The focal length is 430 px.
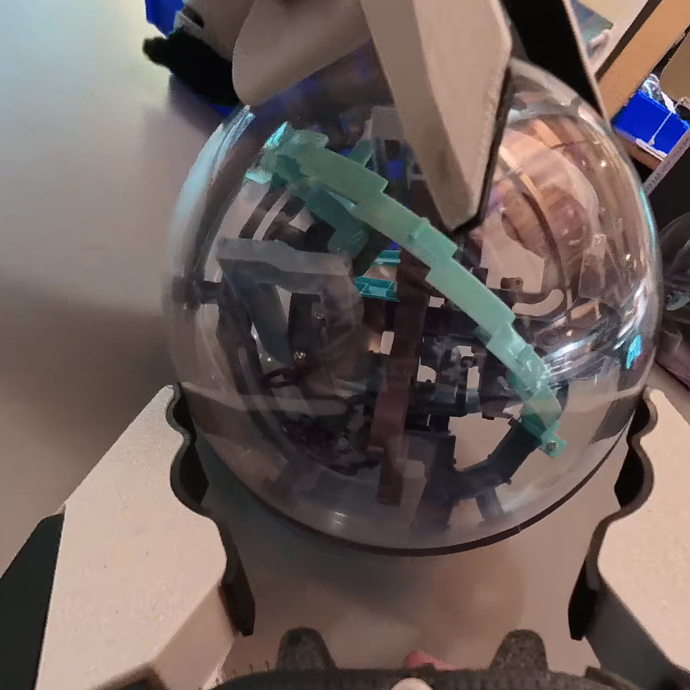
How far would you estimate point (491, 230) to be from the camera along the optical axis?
0.295 ft

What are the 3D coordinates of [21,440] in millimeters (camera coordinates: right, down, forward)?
(-113, 36, 170)

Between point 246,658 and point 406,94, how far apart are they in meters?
0.160

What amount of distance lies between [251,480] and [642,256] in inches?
4.40

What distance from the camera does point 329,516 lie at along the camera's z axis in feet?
0.351

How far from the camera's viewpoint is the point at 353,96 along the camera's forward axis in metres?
0.099

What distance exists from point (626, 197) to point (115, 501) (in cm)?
12.7

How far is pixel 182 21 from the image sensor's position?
0.556ft

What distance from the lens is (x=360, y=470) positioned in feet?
0.332

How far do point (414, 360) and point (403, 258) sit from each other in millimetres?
21

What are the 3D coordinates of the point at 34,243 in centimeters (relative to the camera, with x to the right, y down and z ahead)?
(-14.6, -4.6, 24.3)

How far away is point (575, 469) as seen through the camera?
0.332 feet

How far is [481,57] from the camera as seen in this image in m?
0.070

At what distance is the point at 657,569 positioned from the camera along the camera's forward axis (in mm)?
58

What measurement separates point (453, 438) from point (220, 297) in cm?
6.3

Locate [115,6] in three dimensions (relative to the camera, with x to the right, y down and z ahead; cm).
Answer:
(-21.3, -32.0, 51.1)

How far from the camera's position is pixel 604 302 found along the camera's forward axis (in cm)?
9.3
